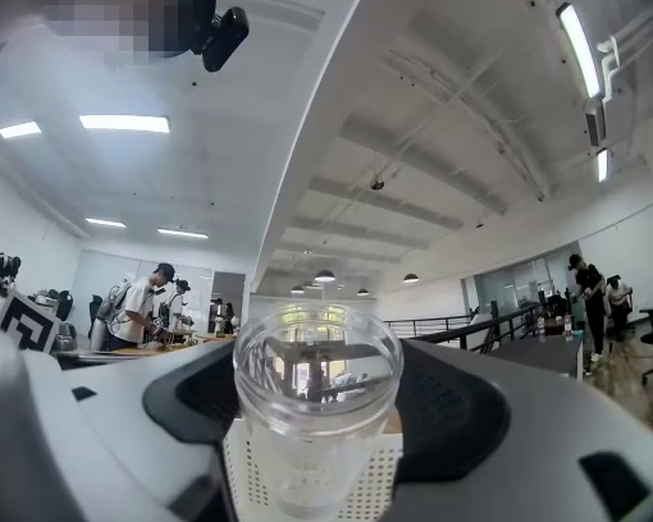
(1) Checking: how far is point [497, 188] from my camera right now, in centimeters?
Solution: Point [497, 188] has a depth from the camera of 334.5 centimeters.
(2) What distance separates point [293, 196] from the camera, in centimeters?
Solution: The estimated depth of point [293, 196] from the camera is 154.0 centimeters.
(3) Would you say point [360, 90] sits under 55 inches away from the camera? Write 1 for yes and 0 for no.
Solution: 1
